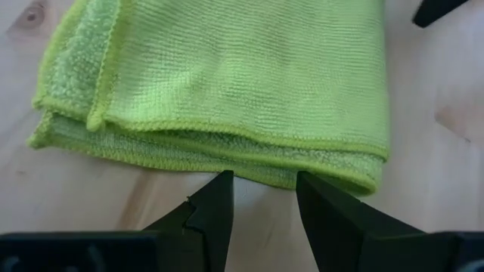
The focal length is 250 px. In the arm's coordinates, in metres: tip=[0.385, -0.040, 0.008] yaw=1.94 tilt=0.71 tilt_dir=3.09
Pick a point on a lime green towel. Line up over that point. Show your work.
Lime green towel: pixel (192, 85)
Going straight down, the gripper lands at: (266, 180)
Offset right in the picture ≈ -0.037 m
Offset up in the picture ≈ 0.032 m
Picture right, in the arm's axes = (cos(yaw), sin(yaw)) = (cos(1.94), sin(1.94)) = (-0.361, 0.933)
Picture up, in the arm's axes = (-sin(yaw), cos(yaw)) = (-0.933, -0.361)
Move = offset right · picture right + offset up · picture up = -0.037 · (-0.361, 0.933) + 0.032 · (-0.933, -0.361) = (-0.016, -0.046) m
Goal = tip + move = (0.385, -0.040) + (-0.016, -0.046) = (0.369, -0.086) m
Distance to move = √((-0.016)² + (-0.046)²) = 0.049 m
Lined up to begin with (within 0.02 m)? 0.049 ≥ 0.02, so no
